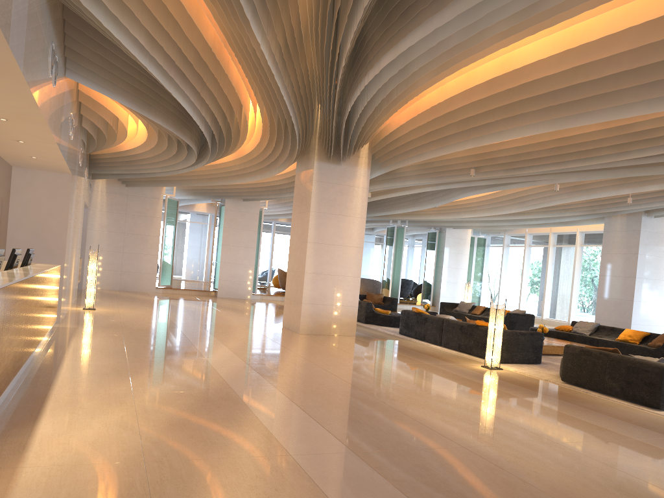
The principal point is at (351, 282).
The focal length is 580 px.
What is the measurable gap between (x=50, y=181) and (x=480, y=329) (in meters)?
7.92

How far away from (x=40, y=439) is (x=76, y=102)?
7.31 m

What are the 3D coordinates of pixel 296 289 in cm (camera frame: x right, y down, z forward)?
(-116, 15, 1207)

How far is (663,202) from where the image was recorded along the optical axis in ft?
43.1

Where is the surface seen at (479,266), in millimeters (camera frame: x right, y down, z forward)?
(5630, -678, 25374)

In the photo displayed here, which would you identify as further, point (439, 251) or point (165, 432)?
point (439, 251)

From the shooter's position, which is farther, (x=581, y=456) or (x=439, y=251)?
(x=439, y=251)

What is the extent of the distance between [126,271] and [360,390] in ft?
49.6

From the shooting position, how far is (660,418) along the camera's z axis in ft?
21.7

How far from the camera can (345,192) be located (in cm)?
1191

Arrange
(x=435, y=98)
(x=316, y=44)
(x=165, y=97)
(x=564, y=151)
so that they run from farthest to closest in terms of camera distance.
(x=564, y=151), (x=165, y=97), (x=435, y=98), (x=316, y=44)

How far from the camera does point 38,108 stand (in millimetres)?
5282

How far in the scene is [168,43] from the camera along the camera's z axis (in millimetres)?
6572

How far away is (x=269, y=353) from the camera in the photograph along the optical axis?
8.79 m

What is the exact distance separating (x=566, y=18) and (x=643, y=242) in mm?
11500

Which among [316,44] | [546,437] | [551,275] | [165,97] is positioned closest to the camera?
[546,437]

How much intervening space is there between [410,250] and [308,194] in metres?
20.6

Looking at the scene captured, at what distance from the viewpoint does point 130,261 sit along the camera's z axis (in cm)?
1957

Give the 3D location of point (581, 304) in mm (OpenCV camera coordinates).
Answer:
(8153, 790, 20436)

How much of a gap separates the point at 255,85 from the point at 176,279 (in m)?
20.6

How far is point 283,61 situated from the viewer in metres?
6.68

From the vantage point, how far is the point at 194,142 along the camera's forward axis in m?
11.3

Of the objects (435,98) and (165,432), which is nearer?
(165,432)
